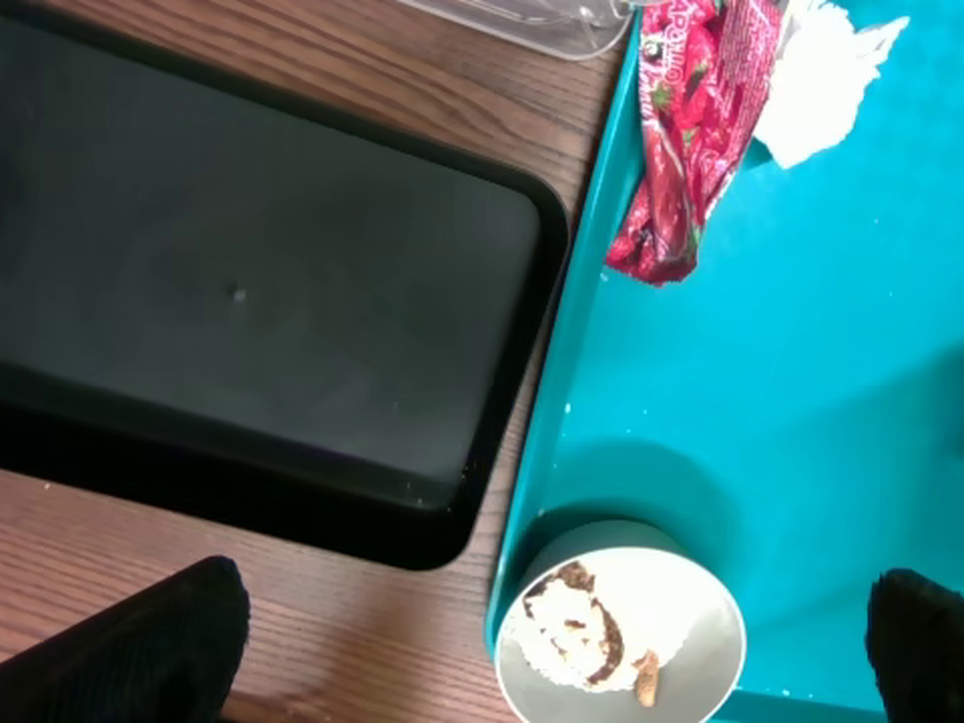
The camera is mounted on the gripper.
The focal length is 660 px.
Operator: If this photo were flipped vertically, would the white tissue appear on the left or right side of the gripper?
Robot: right
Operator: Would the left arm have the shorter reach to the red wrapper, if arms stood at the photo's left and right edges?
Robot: no
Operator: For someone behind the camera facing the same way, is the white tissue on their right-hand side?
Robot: yes
